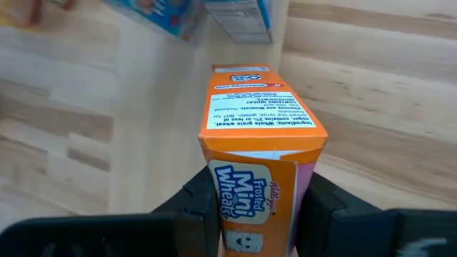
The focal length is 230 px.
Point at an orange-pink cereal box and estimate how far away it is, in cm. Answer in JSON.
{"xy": [260, 135], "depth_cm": 6.4}
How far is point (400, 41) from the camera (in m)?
0.250
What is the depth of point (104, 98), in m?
0.352
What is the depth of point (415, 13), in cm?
24.4
